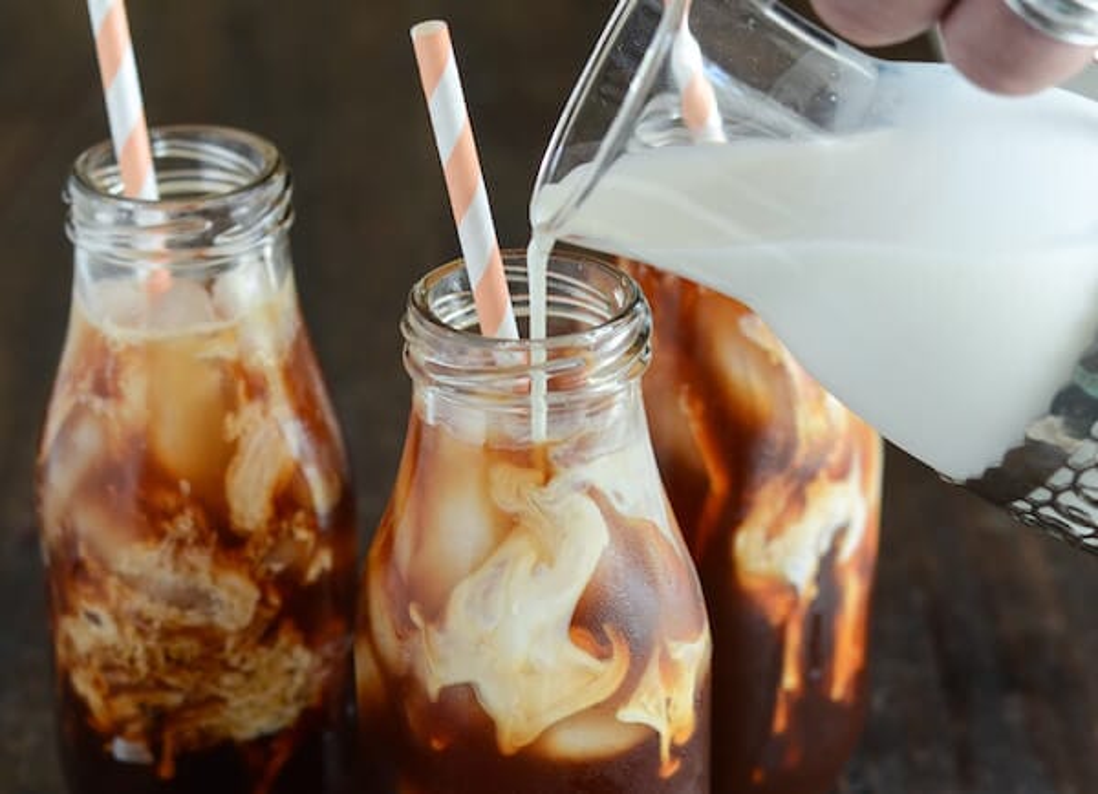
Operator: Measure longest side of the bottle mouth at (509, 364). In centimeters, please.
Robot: 4.3cm.
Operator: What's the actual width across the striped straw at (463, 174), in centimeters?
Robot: It measures about 0.6cm.
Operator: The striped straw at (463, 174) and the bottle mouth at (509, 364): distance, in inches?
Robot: Roughly 1.5in in a straight line.
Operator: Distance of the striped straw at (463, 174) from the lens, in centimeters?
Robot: Approximately 48.8cm.
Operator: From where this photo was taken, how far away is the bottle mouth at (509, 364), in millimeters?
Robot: Looks like 474mm.
